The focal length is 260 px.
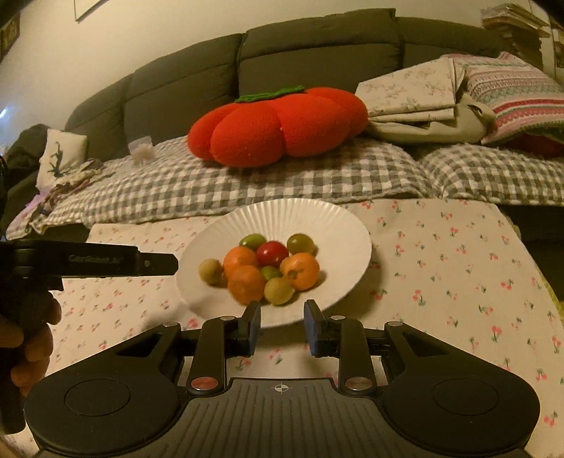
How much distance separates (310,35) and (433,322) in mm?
930

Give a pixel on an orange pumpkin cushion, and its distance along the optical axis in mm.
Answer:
(279, 127), 383 mm

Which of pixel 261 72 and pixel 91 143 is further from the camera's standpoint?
pixel 91 143

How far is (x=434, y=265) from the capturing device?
26.2 centimetres

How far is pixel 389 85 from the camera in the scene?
547 millimetres

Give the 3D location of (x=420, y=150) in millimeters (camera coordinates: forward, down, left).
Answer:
(511, -211, -312)

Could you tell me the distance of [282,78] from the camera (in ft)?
2.536

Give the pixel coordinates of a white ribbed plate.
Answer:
(338, 226)

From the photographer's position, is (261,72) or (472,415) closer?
(472,415)

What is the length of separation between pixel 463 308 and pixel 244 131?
1.245 ft

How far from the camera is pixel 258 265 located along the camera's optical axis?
0.905 ft

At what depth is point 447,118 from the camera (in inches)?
15.78

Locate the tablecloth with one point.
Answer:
(458, 282)

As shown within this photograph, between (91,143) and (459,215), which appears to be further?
(91,143)

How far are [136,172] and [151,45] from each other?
0.901m

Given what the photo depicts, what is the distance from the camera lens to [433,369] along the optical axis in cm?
5.7

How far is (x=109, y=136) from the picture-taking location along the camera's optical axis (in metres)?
0.972

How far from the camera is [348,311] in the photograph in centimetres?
23.9

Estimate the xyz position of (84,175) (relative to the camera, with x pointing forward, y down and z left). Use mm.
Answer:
(813, -274, 801)

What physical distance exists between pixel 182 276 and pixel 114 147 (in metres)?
1.114
